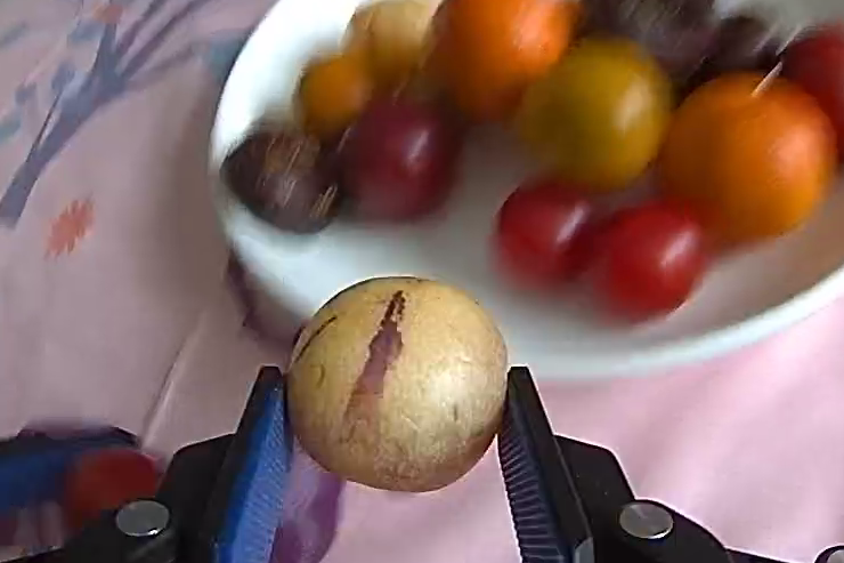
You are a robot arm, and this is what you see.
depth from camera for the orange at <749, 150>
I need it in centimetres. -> Roughly 15.6 cm.
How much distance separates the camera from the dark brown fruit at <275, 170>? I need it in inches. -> The camera is 8.3 in from the dark brown fruit at <275, 170>.
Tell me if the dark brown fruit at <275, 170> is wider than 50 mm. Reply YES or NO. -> NO
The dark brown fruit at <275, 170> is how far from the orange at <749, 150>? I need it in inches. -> I get 5.3 in.
